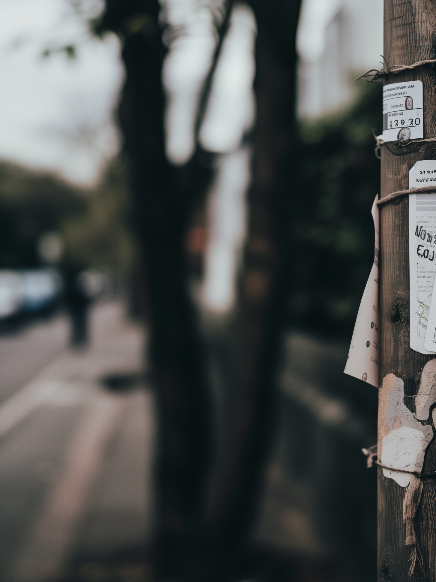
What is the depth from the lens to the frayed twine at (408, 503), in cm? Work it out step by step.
Opposite edges: (375, 445), (423, 572)
Real size across the view ≈ 25.4 cm
Size in the image = sqrt((423 - 375)^2 + (572 - 445)^2) = 136 px
Focal length ≈ 680 px
Depth = focal length * real size / size in the image = 680 * 25.4 / 136 = 127.0 cm
